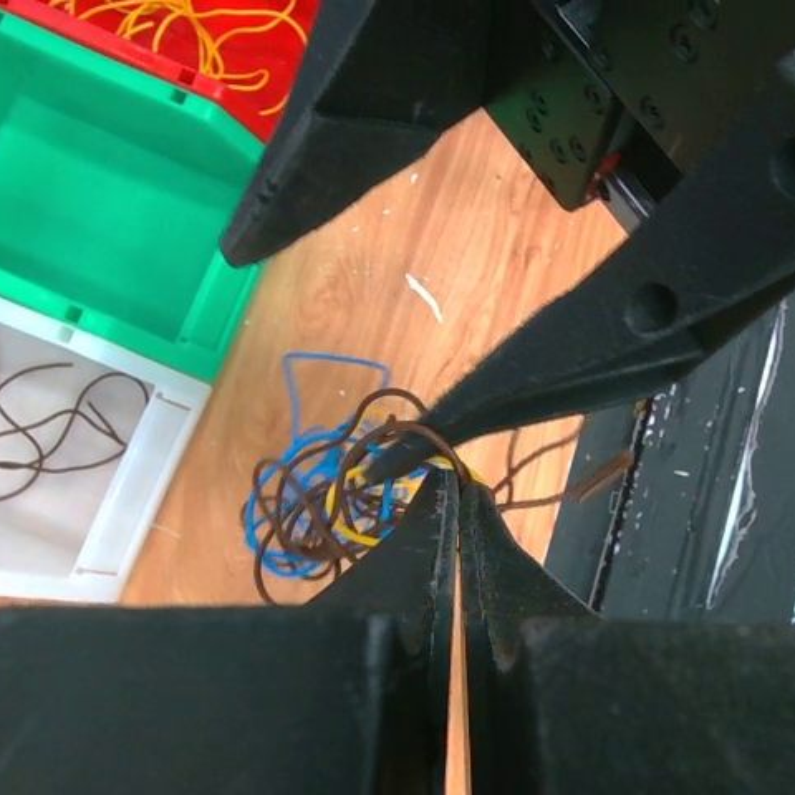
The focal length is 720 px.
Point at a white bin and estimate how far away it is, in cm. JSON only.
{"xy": [47, 545], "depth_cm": 37.2}
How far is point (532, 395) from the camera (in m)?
0.14
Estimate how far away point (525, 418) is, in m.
0.15
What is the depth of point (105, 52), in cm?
32.8
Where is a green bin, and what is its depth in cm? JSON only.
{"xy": [27, 166], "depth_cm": 39.3}
